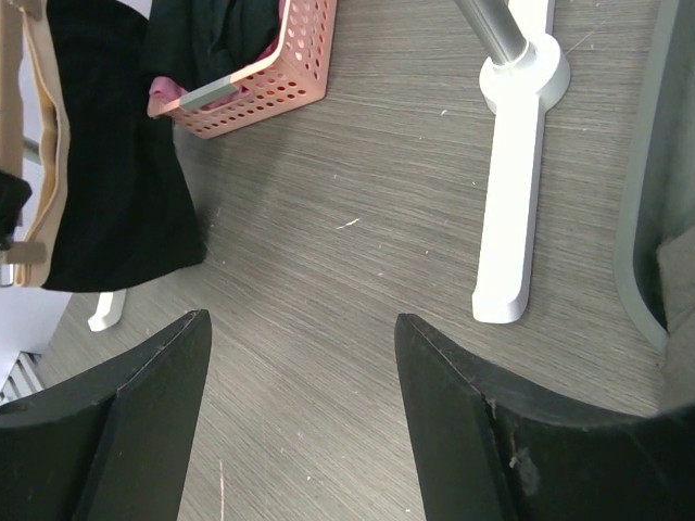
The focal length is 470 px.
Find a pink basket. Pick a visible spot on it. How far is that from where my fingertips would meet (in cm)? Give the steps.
Where the fingertips would meet: pixel (299, 323), depth ≈ 14.9 cm
Pink basket: pixel (281, 84), depth ≈ 47.0 cm
Forward = object depth − fingertip depth = 47.0 − 14.9 = 32.1 cm
Right of the fingertips ≈ -2.5 cm
Down from the fingertips ≈ -20.1 cm
Distance = √(forward² + right² + down²) = √(32.1² + (-2.5)² + (-20.1)²) = 38.0 cm
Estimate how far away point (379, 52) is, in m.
0.463
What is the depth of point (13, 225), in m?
0.378
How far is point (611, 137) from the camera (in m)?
0.309
